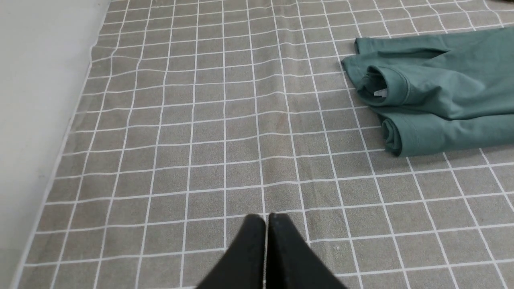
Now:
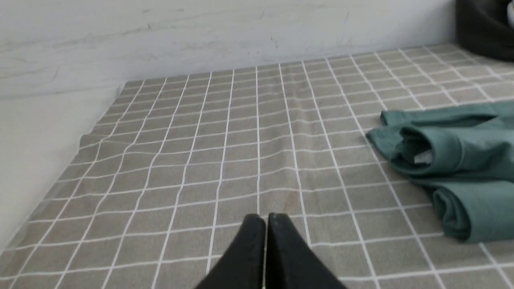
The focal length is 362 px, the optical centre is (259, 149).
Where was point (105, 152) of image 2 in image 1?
[117, 67]
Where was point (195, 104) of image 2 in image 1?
[190, 15]
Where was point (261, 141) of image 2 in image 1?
[255, 63]
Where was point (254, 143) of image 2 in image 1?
[249, 65]
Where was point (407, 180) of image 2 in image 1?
[367, 106]
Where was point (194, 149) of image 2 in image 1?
[197, 68]
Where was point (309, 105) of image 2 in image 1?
[296, 25]
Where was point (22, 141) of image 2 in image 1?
[31, 48]
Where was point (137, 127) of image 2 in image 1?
[140, 40]
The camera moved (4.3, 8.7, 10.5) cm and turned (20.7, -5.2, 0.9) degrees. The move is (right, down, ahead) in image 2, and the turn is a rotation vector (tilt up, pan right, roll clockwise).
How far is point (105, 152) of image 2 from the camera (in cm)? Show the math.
Match in image 1: (117, 67)
Lens distortion: small
Corrected for the turn = (117, 67) rotated by (-20.7, 5.2, -0.9) degrees = (155, 202)
Disparity in x = 155 − 105 = 50 px
Pixels from centre = 155 − 259 = -104 px
Depth = (focal length × move right − pixels from centre × move ahead) / disparity = (362 × 4.3 − (-104) × 10.5) / 50 = (1556.6 − (-1092)) / 50 = 2648.6 / 50 = 53.0 cm
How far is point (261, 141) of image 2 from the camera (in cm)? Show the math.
Match in image 1: (255, 63)
Lens distortion: small
Corrected for the turn = (255, 63) rotated by (-20.7, 5.2, -0.9) degrees = (288, 195)
Disparity in y = 195 − 141 = 54 px
Pixels from centre = 195 − 149 = 46 px
Depth = (focal length × move down − pixels from centre × move ahead) / disparity = (362 × 8.7 − 46 × 10.5) / 54 = (3149.4 − 483) / 54 = 2666.4 / 54 = 49.4 cm
